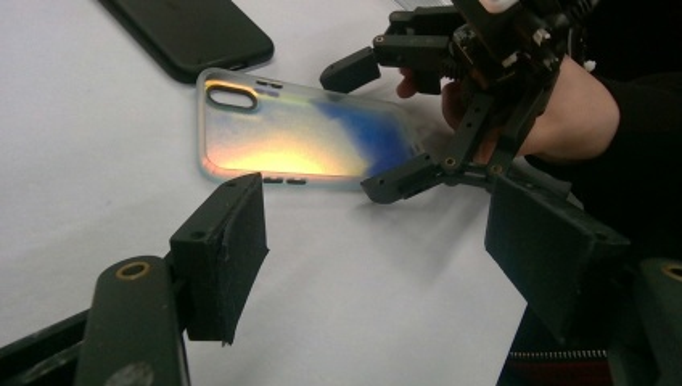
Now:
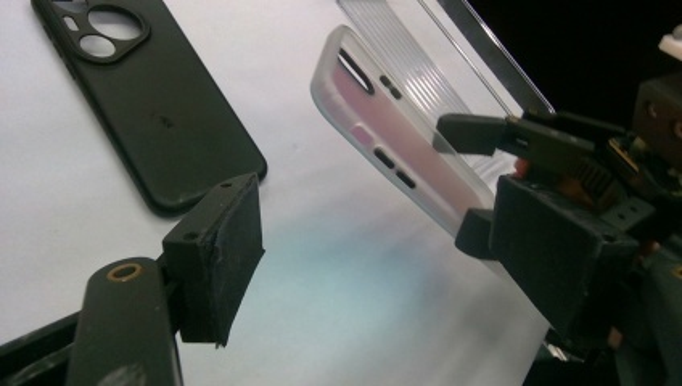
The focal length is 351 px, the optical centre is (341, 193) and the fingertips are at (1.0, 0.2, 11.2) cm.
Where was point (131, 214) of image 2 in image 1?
[155, 80]
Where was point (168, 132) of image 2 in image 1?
[174, 12]
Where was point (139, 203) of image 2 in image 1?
[159, 71]
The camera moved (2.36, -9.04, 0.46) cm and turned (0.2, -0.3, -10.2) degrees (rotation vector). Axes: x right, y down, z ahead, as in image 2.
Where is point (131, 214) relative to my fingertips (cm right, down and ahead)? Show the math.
Same point in image 1: (155, 80)
Lens distortion: small
Corrected for the turn = (155, 80) rotated by (-0.2, 0.3, 10.2) degrees = (180, 51)
Disparity in y = 51 - 214 = -163 px
Pixels from centre = 51 - 193 = -142 px
Depth = (focal length * move down - pixels from centre * move ahead) / disparity = (351 * (-9.04) - (-142) * 0.46) / (-163) = (-3173.04 - (-65.32)) / (-163) = -3107.72 / (-163) = 19.1 cm
Right of the camera = (x - centre x) * depth / focal length = (131 - 341) * 19.1 / 351 = -11.4 cm
Down from the camera = (y - centre y) * depth / focal length = (214 - 193) * 19.1 / 351 = 1.1 cm
From the fingertips = (right, down, depth) - fingertips = (-11.4, 1.1, 19.1) - (1.0, 0.2, 11.2) = (-12.4, 0.9, 7.9) cm
Is that point where the fingertips would close? no
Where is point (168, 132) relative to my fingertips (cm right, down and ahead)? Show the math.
Same point in image 1: (174, 12)
Lens distortion: small
Corrected for the turn = (174, 12) rotated by (-0.2, 0.3, 10.2) degrees = (211, -12)
Disparity in y = -12 - 132 = -144 px
Pixels from centre = -12 - 193 = -205 px
Depth = (focal length * move down - pixels from centre * move ahead) / disparity = (351 * (-9.04) - (-205) * 0.46) / (-144) = (-3173.04 - (-94.3)) / (-144) = -3078.74 / (-144) = 21.4 cm
Right of the camera = (x - centre x) * depth / focal length = (168 - 341) * 21.4 / 351 = -10.5 cm
Down from the camera = (y - centre y) * depth / focal length = (132 - 193) * 21.4 / 351 = -3.7 cm
From the fingertips = (right, down, depth) - fingertips = (-10.5, -3.7, 21.4) - (1.0, 0.2, 11.2) = (-11.5, -3.9, 10.2) cm
Is that point where the fingertips would close? no
